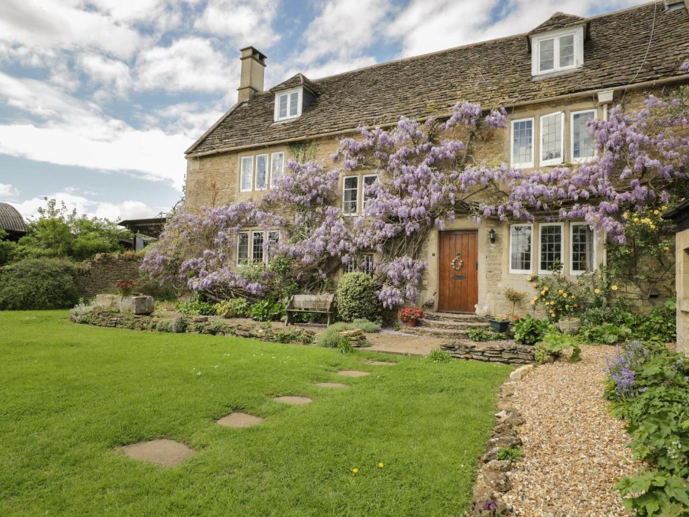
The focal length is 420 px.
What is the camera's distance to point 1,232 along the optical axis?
806 inches

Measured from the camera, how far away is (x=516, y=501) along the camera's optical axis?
2.83 m

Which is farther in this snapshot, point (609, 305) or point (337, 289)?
point (337, 289)

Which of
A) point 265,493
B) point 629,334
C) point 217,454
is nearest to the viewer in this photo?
point 265,493

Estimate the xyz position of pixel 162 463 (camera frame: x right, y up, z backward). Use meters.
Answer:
(-1.42, -1.60, -3.29)

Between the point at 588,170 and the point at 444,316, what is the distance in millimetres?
4849

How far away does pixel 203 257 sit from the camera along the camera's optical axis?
50.3 feet

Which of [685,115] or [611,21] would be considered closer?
[685,115]

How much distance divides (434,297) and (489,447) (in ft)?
26.6

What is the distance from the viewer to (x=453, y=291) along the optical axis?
11.5m

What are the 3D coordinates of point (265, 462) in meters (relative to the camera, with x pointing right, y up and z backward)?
(-0.62, -1.60, -3.29)

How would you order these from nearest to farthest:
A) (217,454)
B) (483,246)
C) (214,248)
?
1. (217,454)
2. (483,246)
3. (214,248)

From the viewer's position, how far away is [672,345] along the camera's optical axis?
7367 mm

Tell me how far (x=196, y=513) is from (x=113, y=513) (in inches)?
19.9

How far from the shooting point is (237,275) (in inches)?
549

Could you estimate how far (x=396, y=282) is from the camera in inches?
458

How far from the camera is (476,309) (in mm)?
11047

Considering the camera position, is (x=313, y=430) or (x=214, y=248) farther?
(x=214, y=248)

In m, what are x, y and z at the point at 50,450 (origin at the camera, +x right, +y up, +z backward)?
(-2.36, -1.55, -3.39)

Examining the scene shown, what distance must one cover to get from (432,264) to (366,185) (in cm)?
320

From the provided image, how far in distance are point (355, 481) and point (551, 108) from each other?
10.7 metres

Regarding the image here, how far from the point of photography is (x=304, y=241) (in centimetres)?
1319

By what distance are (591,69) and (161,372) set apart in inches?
473
